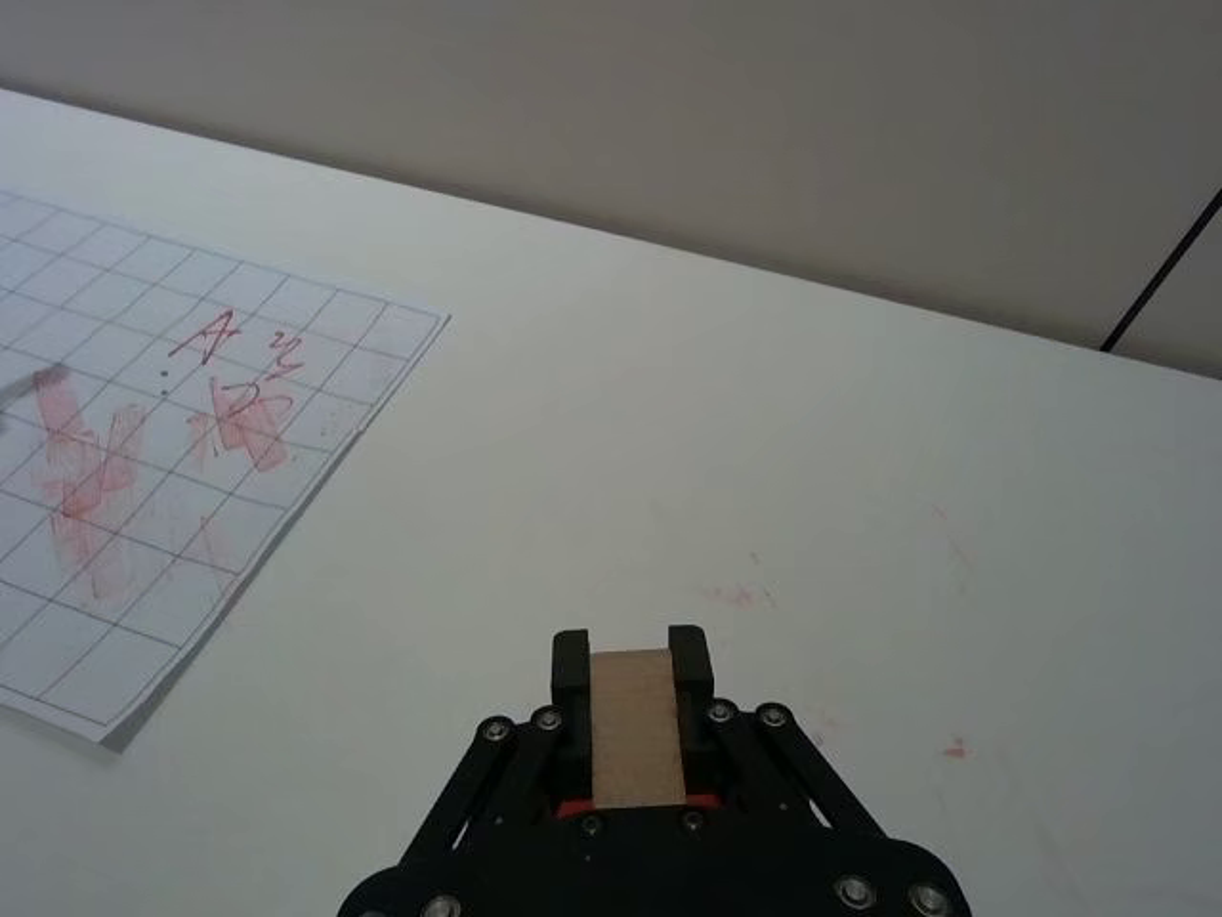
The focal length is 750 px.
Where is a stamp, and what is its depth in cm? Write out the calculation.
Position in the image: (634, 726)
Edge pixels: (592, 730), (678, 726)
Size in pixels = √((678 − 592)² + (730 − 726)²) = 86 px
Physical size ≈ 1.7 cm
Depth = focal length × physical size ÷ size in pixels = 750 × 1.7 ÷ 86 = 14.8 cm
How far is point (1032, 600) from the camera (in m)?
0.270
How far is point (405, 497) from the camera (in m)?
0.276
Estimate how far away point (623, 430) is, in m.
0.302
